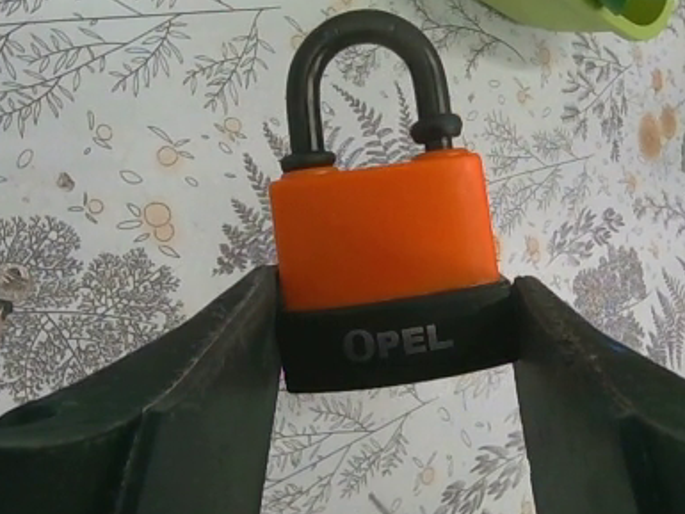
proximity winner the spot at pixel x=662, y=152 vs the spot at pixel x=280, y=255: the spot at pixel x=280, y=255
the spot at pixel x=194, y=232 camera distance: 29.5 cm
the spot at pixel x=15, y=8 observed depth: 24.9 cm
depth of the spot at pixel x=271, y=63: 31.7 cm
nearer the camera, the spot at pixel x=267, y=331 or the spot at pixel x=233, y=269: the spot at pixel x=267, y=331
dist the spot at pixel x=194, y=232 to the spot at pixel x=267, y=331: 16.9 cm
